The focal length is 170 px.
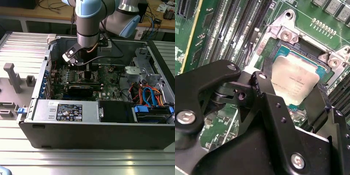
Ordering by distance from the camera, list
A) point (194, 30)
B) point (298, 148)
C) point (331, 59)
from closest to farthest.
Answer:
point (298, 148)
point (194, 30)
point (331, 59)

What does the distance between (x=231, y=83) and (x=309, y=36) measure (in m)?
0.074

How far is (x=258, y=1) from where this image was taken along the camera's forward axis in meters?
0.122

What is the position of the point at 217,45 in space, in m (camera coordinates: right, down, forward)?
(-0.036, -0.034, 0.142)

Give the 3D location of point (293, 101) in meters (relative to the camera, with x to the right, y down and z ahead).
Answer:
(0.030, 0.013, 0.159)

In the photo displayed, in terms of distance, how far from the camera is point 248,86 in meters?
0.105

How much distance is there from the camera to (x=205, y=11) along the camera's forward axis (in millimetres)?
109

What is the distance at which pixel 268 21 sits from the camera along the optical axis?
0.129 meters

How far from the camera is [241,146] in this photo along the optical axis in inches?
2.54

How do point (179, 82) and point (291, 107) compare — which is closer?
point (179, 82)

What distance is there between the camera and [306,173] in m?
0.058

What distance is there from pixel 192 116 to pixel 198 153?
0.013 meters

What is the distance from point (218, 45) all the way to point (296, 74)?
2.68 inches

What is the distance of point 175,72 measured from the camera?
0.164 metres

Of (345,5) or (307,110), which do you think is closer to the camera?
(345,5)

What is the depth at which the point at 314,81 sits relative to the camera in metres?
0.145

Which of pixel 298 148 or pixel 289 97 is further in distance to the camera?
pixel 289 97

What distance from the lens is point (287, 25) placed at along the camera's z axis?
0.417ft

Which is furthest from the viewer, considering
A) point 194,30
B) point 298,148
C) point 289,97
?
point 289,97

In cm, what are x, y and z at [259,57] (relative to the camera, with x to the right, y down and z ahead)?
(-0.2, -2.6, 14.5)

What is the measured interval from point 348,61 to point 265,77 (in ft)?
0.255

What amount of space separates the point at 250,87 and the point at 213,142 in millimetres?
142

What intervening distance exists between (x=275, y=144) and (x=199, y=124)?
0.029 meters
